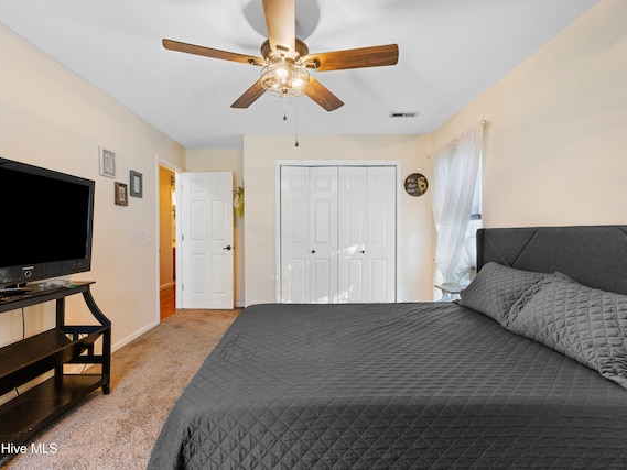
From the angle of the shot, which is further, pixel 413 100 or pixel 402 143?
pixel 402 143

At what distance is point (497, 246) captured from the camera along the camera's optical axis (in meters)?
2.36

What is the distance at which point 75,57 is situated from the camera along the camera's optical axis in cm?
215

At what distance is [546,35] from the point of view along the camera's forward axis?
1.94m

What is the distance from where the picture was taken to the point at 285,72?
169 centimetres

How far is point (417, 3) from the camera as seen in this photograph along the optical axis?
168cm

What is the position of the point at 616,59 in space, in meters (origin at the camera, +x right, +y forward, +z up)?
(1.59, 1.58, 0.92)

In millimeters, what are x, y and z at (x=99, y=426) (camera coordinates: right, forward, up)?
(-1289, 1759, -1154)

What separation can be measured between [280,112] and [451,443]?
3.09 m

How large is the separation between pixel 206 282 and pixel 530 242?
3.89m

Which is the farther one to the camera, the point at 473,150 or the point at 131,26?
the point at 473,150

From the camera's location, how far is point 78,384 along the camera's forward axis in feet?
6.60

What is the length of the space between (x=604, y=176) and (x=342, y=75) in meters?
1.86

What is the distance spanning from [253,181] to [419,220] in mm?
2258

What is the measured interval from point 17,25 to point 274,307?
2441mm

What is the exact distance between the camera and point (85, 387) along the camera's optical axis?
1.96m

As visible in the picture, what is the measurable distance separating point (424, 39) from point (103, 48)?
2.22 metres

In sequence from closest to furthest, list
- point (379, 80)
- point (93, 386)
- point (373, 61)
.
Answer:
point (373, 61) < point (93, 386) < point (379, 80)

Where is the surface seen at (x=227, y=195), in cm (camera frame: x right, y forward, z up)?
(-127, 433, 59)

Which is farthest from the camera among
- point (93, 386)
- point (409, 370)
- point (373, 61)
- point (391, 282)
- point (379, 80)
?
point (391, 282)

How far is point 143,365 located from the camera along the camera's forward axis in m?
2.54

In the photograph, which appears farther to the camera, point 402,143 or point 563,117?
point 402,143

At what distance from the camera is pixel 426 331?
1.60 m
